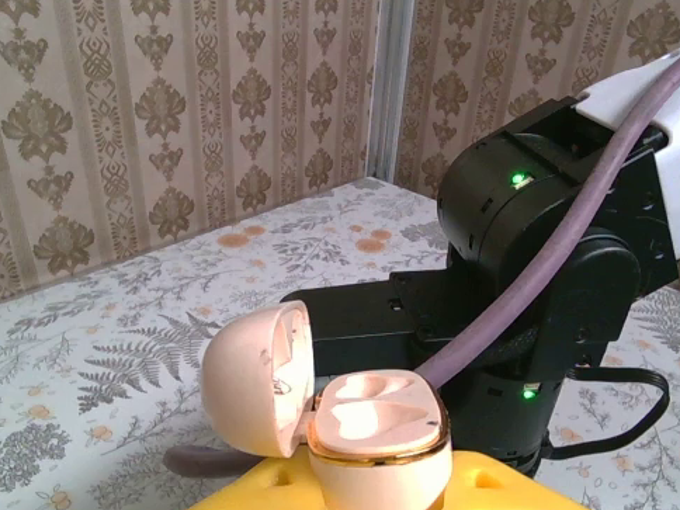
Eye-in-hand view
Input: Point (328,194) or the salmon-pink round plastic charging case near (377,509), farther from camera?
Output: point (328,194)
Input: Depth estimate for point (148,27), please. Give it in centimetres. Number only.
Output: 63.8
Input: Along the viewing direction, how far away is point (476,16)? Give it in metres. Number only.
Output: 0.836
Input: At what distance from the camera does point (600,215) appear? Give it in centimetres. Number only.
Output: 17.7
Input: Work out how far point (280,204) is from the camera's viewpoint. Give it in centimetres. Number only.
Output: 89.8
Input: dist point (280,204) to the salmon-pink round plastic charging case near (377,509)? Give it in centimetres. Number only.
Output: 84.0
